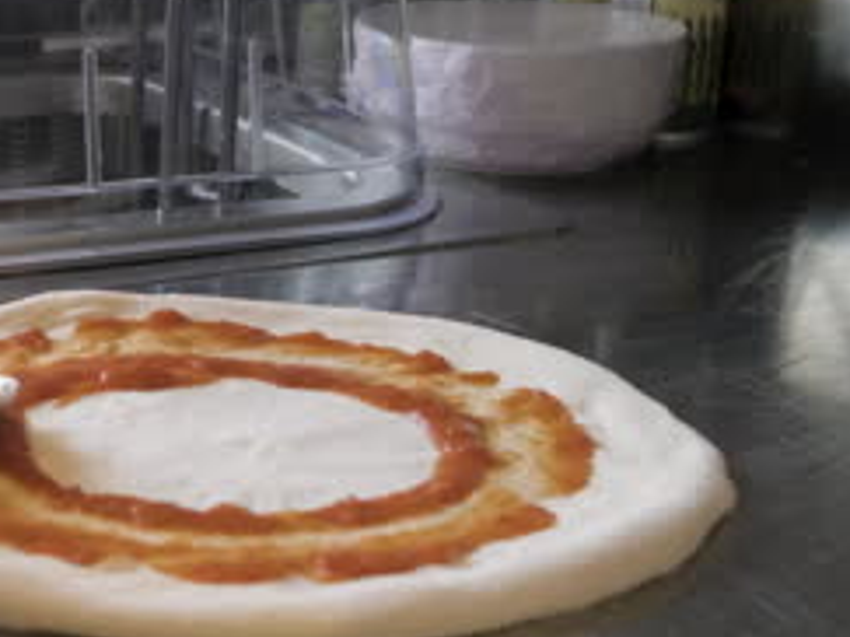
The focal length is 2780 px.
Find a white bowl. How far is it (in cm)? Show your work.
Pixel: (522, 82)
Edge pixels: (351, 71), (676, 85)
Span in the image = √((676 - 351)² + (85 - 71)²) = 325 px
Physical span ≈ 14.2 cm
Depth = focal length × physical span / span in the image = 2780 × 14.2 / 325 = 121.5 cm
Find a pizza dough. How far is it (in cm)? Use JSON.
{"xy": [274, 474], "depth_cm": 88.4}
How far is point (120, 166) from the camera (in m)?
1.168
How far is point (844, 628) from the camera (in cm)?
81.2
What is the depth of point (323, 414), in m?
0.928
